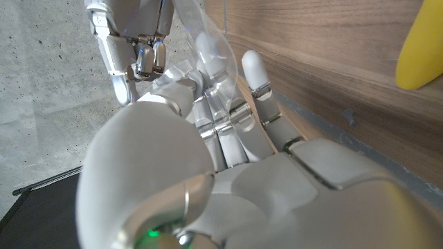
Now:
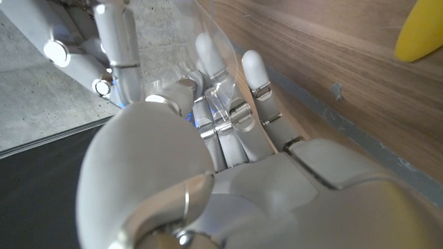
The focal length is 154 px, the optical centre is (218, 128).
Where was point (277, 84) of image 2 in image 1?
[291, 109]
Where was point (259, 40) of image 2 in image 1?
[270, 72]
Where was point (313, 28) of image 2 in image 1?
[319, 61]
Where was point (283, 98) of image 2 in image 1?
[298, 123]
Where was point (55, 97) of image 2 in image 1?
[93, 129]
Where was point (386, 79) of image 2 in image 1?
[396, 105]
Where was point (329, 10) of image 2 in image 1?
[331, 47]
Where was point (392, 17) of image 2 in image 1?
[390, 51]
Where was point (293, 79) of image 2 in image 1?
[305, 105]
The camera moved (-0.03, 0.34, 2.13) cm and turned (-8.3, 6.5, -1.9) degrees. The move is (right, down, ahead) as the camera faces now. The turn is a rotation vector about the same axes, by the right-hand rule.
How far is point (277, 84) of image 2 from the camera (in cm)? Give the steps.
Same point in image 1: (291, 109)
Lens distortion: small
Corrected for the turn = (291, 109) rotated by (8.3, -6.5, 1.9) degrees = (273, 89)
Parallax in y = 89 - 84 = 5 px, too small to triangulate
Depth ≈ 27.8 cm
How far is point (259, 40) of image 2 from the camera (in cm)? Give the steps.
Same point in image 1: (270, 72)
Lens distortion: small, but non-square pixels can throw off triangulation
Depth ≈ 29.5 cm
